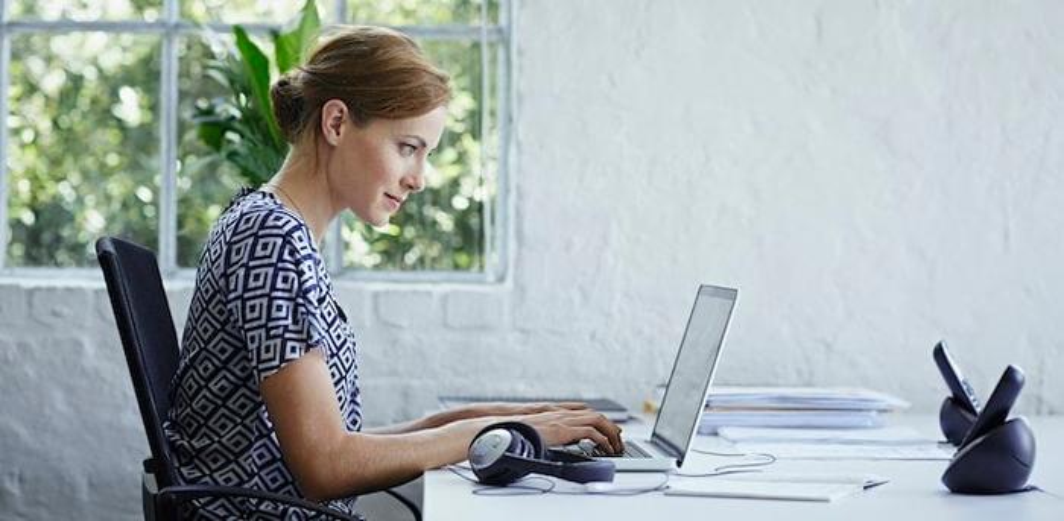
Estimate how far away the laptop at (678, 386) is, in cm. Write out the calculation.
Edges: (735, 288), (630, 472)
Physical size across the line of sight: about 34.5 cm
Apparent size = sqrt((735 - 630)^2 + (472 - 288)^2) = 212 px
Focal length: about 1620 px
Depth = focal length * physical size / apparent size = 1620 * 34.5 / 212 = 263.6 cm
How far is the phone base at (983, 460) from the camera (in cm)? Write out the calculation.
Edges: (946, 488), (1034, 435)
Physical size across the line of sight: about 13.8 cm
Apparent size = sqrt((1034 - 946)^2 + (488 - 435)^2) = 103 px
Depth = focal length * physical size / apparent size = 1620 * 13.8 / 103 = 217.0 cm
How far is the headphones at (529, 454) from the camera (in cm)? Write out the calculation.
Edges: (470, 469), (614, 465)
Physical size across the line of sight: about 19.9 cm
Apparent size = sqrt((614 - 470)^2 + (469 - 465)^2) = 144 px
Depth = focal length * physical size / apparent size = 1620 * 19.9 / 144 = 223.9 cm
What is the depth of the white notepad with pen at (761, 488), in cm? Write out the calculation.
Edges: (669, 478), (887, 482)
Physical size across the line of sight: about 30.5 cm
Apparent size = sqrt((887 - 669)^2 + (482 - 478)^2) = 218 px
Depth = focal length * physical size / apparent size = 1620 * 30.5 / 218 = 226.7 cm
